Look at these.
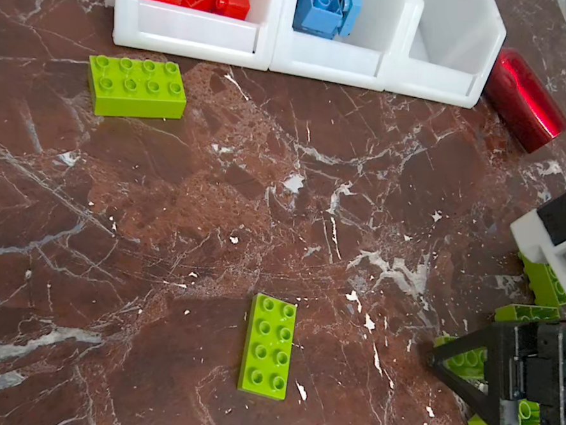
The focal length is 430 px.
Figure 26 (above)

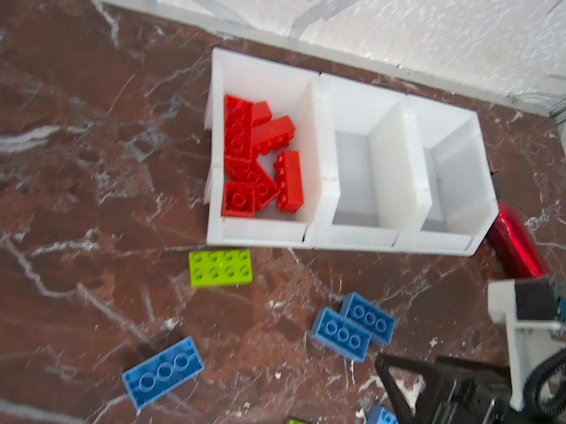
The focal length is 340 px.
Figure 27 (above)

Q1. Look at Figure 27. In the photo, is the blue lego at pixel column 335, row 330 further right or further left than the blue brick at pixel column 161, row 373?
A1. Right

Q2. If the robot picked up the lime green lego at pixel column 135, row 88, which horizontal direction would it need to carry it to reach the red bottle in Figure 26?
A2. Right

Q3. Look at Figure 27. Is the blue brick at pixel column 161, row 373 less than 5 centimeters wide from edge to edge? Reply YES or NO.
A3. YES

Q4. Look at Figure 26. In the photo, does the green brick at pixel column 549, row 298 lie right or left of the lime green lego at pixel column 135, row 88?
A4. Right

